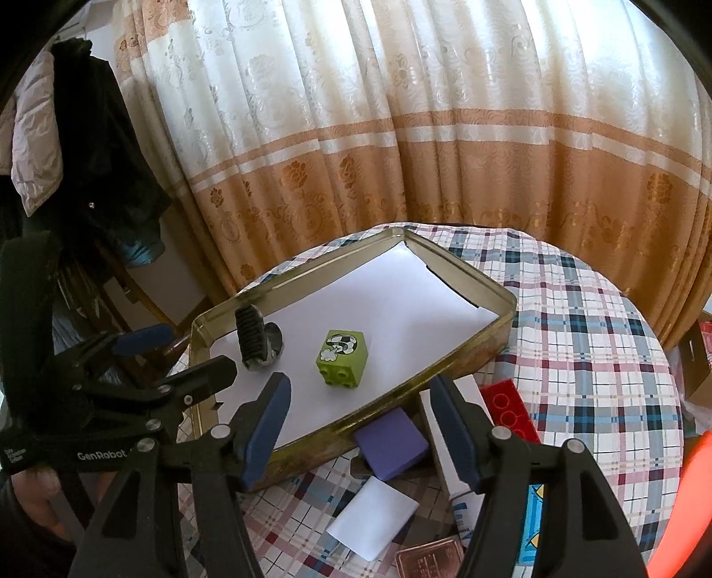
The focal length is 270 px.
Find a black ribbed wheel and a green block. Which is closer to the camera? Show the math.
Black ribbed wheel: pixel (255, 340), depth ≈ 24.1 cm
Green block: pixel (343, 358), depth ≈ 21.9 cm
Compare the depths: 21.9 < 24.1
Closer: green block
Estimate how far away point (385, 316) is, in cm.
28.5
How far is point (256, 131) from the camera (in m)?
0.59
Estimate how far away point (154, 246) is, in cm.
74.6
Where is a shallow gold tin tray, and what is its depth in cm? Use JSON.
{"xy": [467, 351], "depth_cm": 19.0}
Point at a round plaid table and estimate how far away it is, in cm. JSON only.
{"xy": [579, 356], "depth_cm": 19.3}
